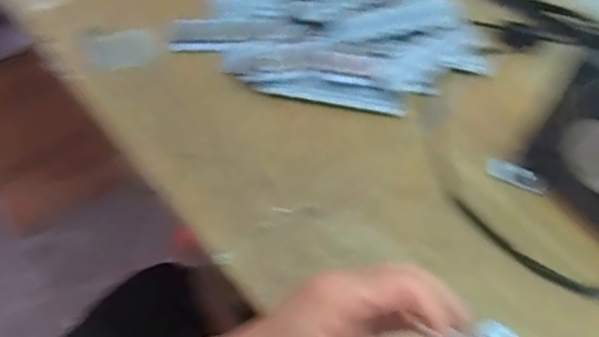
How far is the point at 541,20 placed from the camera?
53.2 cm

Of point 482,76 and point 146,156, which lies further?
point 482,76

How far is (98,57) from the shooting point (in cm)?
49.3

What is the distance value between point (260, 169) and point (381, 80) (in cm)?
12.2

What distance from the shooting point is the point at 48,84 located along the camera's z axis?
3.383 ft

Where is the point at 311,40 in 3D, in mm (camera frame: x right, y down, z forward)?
(10, -102, 492)

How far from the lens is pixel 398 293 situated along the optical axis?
12.94 inches

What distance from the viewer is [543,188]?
0.440 meters

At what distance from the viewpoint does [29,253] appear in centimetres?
126.9

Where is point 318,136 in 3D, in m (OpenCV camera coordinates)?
(0.015, -0.024, 0.463)

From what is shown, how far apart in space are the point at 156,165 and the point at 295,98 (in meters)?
0.118

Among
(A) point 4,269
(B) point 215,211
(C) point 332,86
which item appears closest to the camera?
(B) point 215,211

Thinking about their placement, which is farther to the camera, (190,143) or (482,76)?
(482,76)

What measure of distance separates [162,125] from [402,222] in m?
0.183

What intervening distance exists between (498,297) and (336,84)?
19.7 centimetres

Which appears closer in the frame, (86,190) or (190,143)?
(190,143)

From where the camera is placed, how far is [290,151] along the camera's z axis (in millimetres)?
455

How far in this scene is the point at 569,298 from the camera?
40.8 cm

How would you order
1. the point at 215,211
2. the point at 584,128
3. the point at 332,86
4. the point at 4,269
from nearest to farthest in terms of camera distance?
the point at 584,128 < the point at 215,211 < the point at 332,86 < the point at 4,269

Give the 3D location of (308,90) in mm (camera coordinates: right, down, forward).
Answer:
(7, -61, 479)

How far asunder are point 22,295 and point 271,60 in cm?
90.9

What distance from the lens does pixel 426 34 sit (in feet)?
1.658

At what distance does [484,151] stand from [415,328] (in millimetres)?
179
